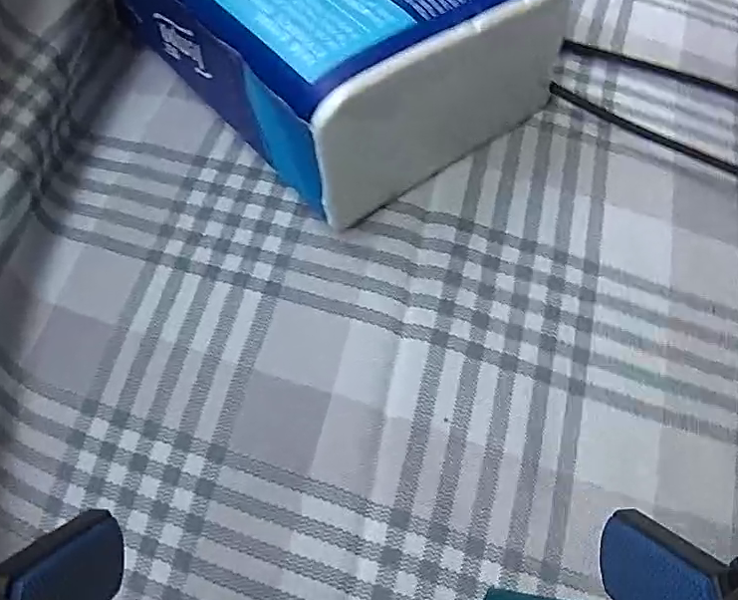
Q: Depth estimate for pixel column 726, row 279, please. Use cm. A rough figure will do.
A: 22 cm.
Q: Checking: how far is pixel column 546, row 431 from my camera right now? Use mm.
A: 200 mm.
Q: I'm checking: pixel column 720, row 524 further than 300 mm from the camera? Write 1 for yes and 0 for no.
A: 0
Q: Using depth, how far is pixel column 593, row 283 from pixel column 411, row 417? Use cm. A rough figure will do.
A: 7 cm.
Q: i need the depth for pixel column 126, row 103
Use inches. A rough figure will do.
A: 11 in.
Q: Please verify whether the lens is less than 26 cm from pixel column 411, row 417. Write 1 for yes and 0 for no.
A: 1
